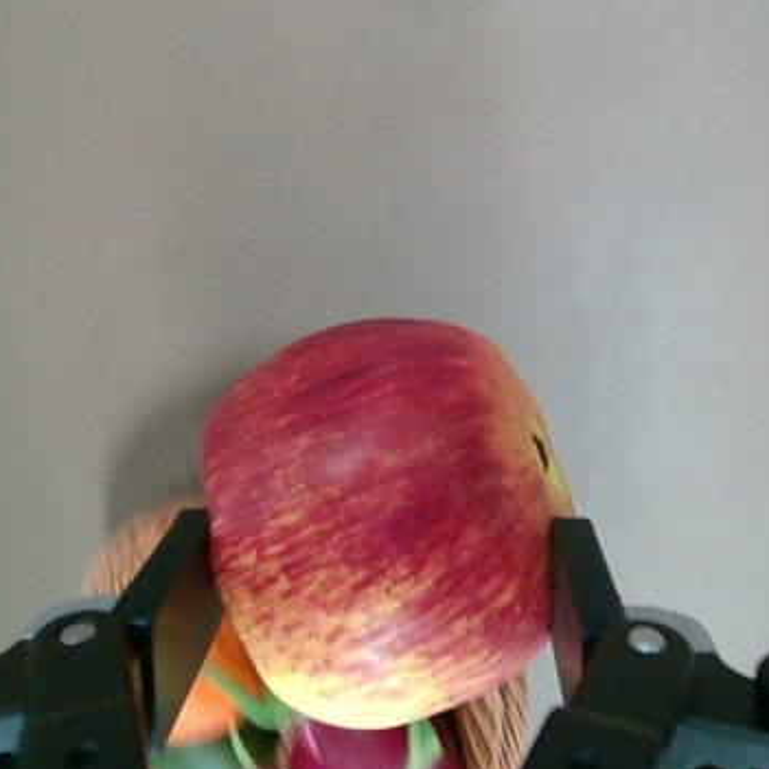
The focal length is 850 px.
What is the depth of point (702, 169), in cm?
37.1
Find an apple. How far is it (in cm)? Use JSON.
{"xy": [384, 485], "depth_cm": 13.3}
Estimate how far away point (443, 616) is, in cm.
13.3
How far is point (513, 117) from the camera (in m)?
0.374
